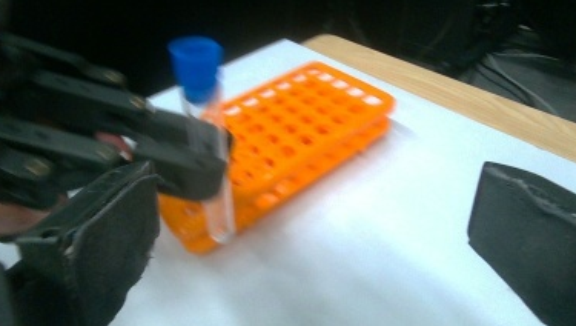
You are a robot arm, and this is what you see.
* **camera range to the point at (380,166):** 0.33 metres
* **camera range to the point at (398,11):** 1.39 metres
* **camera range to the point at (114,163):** 0.12 metres
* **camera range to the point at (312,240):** 0.28 metres
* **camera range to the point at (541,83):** 1.51 metres
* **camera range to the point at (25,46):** 0.15 metres
